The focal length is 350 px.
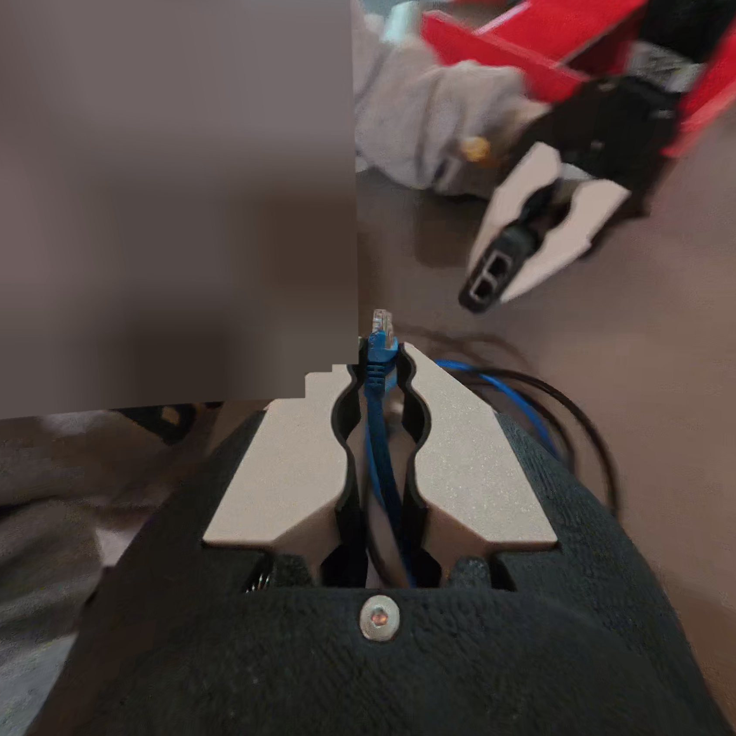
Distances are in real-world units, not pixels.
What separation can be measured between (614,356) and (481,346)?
11.4cm

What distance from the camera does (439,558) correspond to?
0.236ft

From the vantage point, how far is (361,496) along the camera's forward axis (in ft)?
0.869

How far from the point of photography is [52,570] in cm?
21.2

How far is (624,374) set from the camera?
0.286 meters

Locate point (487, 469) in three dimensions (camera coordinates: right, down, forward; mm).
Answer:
(27, 23, 77)

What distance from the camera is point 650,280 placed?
0.322m

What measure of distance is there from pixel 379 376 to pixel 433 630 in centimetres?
9.6

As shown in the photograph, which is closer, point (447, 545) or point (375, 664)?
point (375, 664)

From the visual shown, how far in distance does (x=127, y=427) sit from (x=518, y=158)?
343 mm

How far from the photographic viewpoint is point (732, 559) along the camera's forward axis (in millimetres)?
224

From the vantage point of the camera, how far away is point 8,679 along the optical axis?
0.179 m

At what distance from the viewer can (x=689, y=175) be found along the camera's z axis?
37.4cm

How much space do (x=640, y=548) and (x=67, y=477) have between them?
0.399m

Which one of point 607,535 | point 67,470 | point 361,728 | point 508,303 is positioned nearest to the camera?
point 361,728

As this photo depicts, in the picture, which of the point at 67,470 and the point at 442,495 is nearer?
the point at 442,495

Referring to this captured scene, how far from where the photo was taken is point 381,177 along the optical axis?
42.1 centimetres

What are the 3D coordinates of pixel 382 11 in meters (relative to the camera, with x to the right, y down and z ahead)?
(0.034, -0.718, 0.724)

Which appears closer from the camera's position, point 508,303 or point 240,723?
point 240,723

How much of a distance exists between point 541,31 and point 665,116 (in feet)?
1.210

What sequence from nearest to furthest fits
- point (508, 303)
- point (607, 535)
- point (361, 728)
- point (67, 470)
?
point (361, 728)
point (607, 535)
point (67, 470)
point (508, 303)

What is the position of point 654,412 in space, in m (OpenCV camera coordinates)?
(0.232, 0.037, 0.270)

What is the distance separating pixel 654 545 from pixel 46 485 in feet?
1.354
